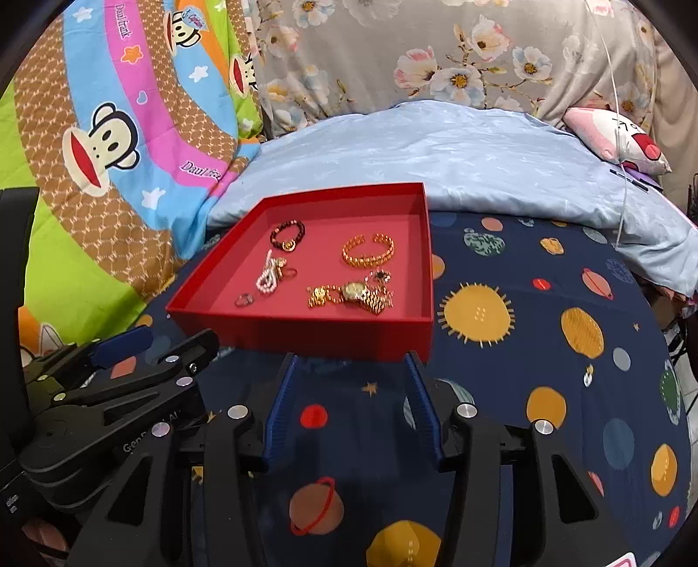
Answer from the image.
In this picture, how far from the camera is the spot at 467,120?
72 cm
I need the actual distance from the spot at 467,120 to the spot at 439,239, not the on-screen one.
73 cm
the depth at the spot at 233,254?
32 cm
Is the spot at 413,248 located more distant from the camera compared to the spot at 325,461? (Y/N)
Y
